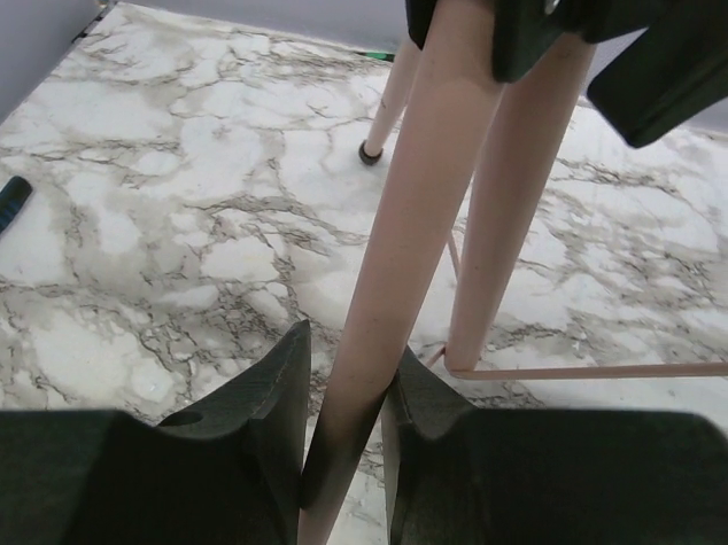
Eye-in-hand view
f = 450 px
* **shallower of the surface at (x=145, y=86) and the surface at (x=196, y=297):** the surface at (x=196, y=297)
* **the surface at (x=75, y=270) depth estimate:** 34 centimetres
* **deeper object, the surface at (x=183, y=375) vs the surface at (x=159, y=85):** the surface at (x=159, y=85)
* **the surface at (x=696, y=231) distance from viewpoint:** 35 centimetres
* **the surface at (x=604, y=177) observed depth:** 38 centimetres
